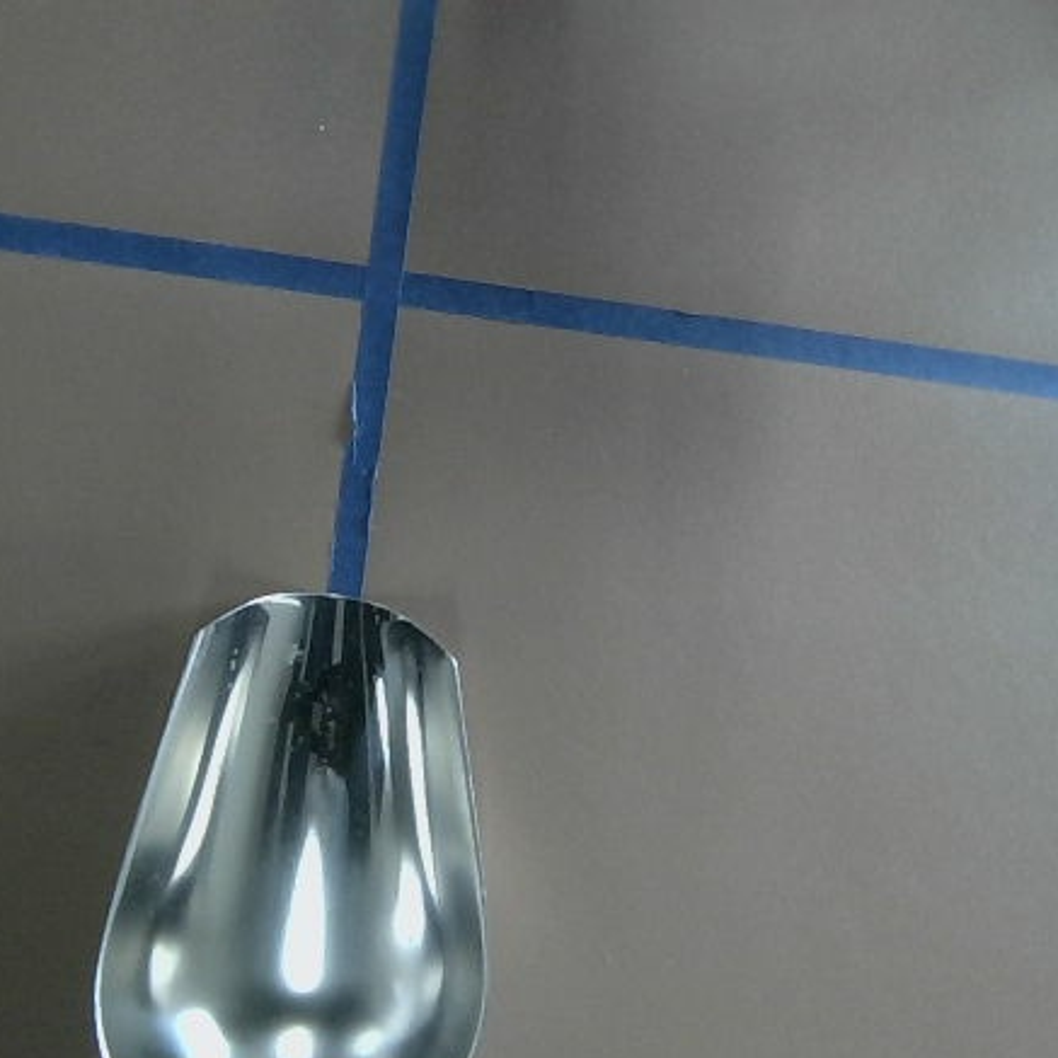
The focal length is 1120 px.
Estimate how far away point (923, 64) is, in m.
0.334
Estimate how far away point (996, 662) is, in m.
0.339
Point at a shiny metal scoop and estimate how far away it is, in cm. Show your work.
Position in the image: (289, 993)
Edges: (122, 878), (478, 878)
Apparent size = 478 - 122 = 356 px
Real size: about 9.4 cm
Distance from the camera = focal length * real size / apparent size = 1120 * 9.4 / 356 = 29.6 cm
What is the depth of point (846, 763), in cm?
33.5
